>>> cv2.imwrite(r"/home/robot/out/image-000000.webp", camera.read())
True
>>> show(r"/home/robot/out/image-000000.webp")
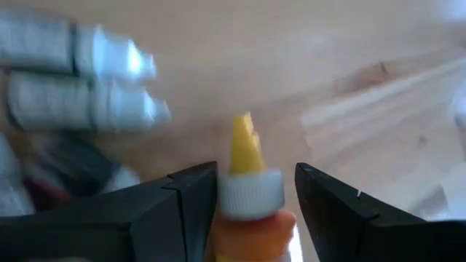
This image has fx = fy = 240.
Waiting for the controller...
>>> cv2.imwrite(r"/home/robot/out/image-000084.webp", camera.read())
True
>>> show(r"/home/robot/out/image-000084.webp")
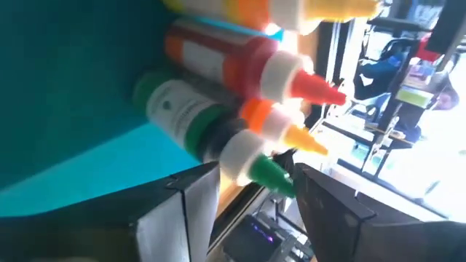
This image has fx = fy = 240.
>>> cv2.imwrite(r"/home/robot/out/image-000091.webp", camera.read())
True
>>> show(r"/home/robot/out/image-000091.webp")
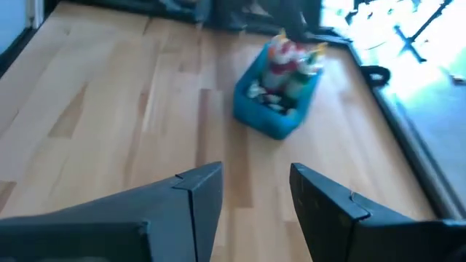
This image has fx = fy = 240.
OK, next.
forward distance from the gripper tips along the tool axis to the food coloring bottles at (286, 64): 14 inches
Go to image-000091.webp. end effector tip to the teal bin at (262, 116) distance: 11 inches
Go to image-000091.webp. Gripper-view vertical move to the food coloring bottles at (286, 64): Up
